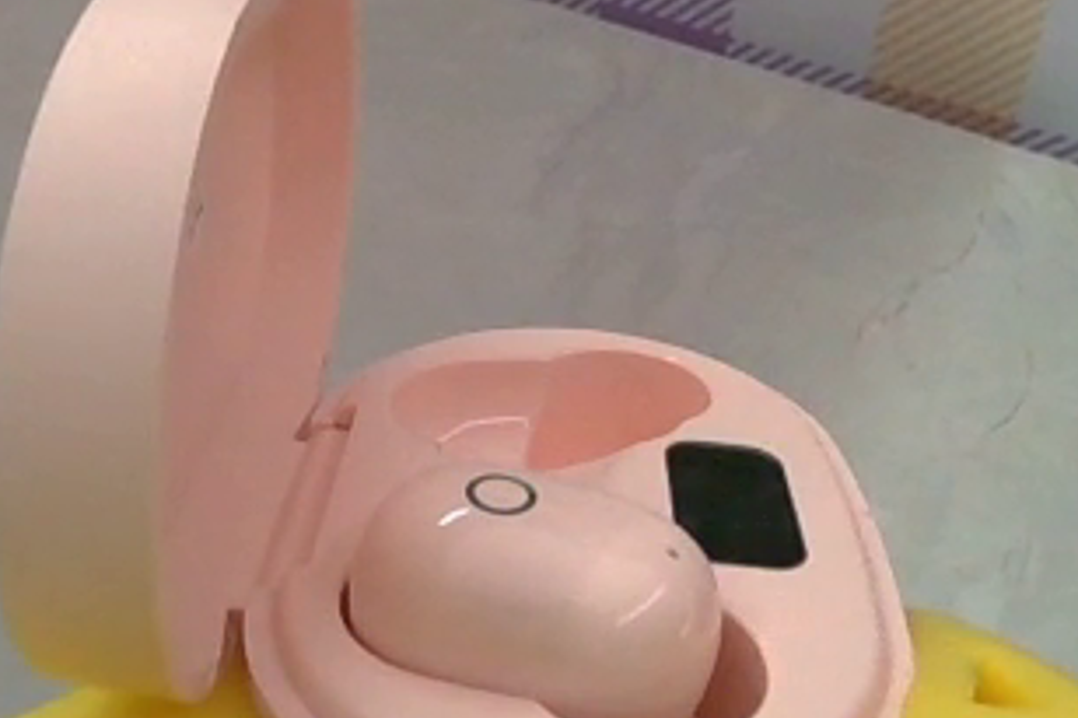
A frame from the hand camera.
Q1. In the camera image, which way should you not move to go from the lid at x=166, y=295 toward the pink earbud at x=558, y=593, right or left?
A1. Left.

Q2. If the pink earbud at x=558, y=593 tows the lid at x=166, y=295 behind it, which way is the pair heading in the image, right or left?
A2. Right.

